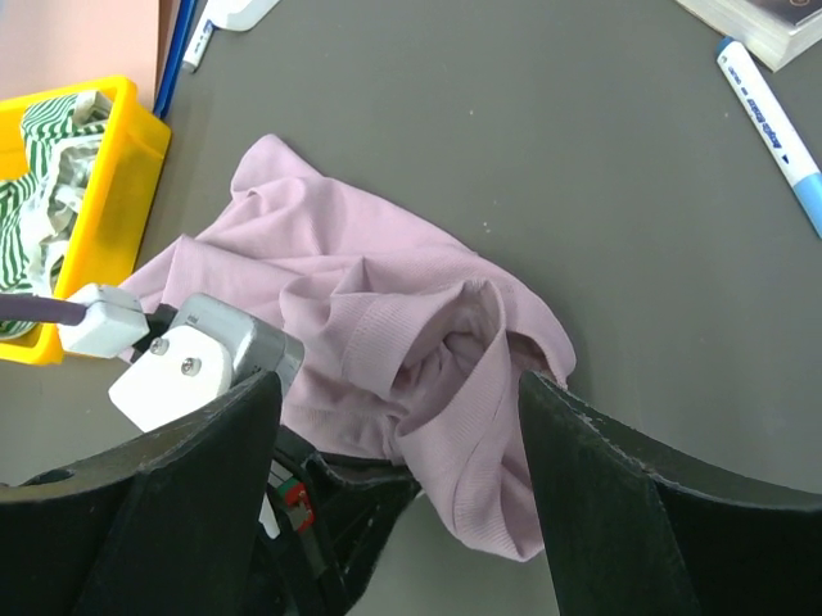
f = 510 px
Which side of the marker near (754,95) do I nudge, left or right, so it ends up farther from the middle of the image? Left.
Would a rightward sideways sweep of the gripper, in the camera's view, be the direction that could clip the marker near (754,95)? Yes.
